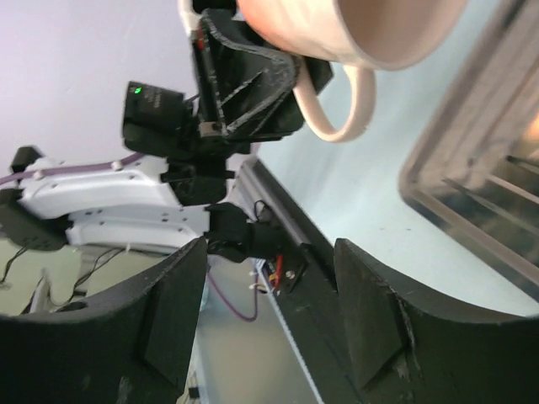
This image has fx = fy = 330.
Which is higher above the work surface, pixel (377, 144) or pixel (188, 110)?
Pixel (188, 110).

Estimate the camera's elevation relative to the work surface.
30.8 cm.

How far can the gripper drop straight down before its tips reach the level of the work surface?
23.8 cm.

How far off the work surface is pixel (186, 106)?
25.6 cm.

